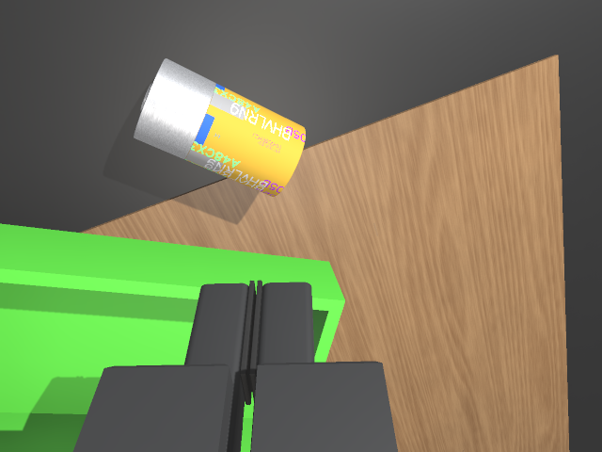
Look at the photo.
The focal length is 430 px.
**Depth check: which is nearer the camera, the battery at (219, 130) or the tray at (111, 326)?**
the battery

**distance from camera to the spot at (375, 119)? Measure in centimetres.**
20.6 cm

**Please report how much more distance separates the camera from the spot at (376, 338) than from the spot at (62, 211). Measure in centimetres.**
6.5 cm

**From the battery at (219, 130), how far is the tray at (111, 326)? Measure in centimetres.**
13.0 cm

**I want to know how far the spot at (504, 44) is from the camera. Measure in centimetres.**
20.0 cm

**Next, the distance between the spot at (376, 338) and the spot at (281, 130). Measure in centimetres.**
15.3 cm

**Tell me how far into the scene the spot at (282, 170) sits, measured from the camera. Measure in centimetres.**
17.4 cm

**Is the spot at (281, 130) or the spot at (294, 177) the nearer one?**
the spot at (281, 130)

